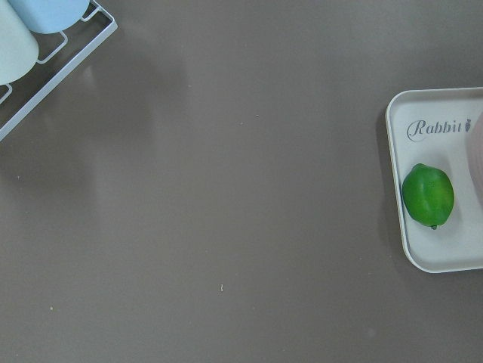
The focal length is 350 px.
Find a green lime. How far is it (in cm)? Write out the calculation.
Location: (428, 194)
Edges: (415, 220), (440, 170)
Apparent size = sqrt((440 - 415)**2 + (220 - 170)**2) = 56 px
Real size ~ 6.1 cm
Depth = focal length * real size / apparent size = 350 * 6.1 / 56 = 38.1 cm
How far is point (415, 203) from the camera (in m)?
0.391
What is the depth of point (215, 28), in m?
0.440
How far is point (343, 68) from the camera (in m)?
0.445
